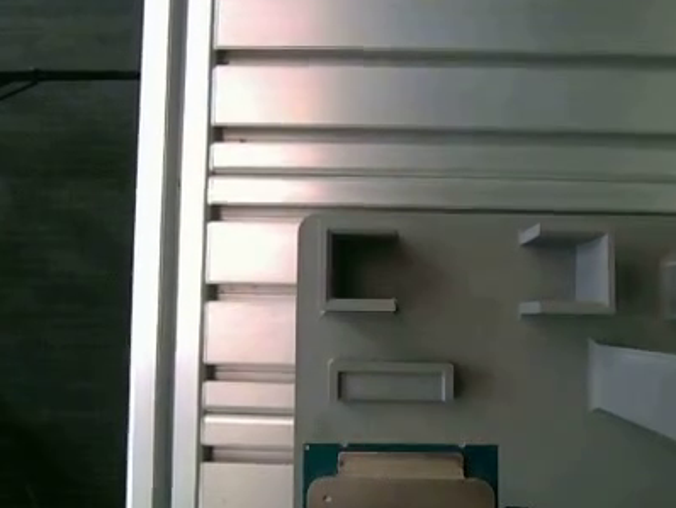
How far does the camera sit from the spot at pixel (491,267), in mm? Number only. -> 325
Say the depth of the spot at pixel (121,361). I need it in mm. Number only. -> 1197
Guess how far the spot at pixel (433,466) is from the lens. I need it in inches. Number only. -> 6.2
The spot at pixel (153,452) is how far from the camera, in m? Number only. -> 0.333
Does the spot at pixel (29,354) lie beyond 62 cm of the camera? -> Yep.
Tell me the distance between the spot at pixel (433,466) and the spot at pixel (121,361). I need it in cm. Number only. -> 112.5
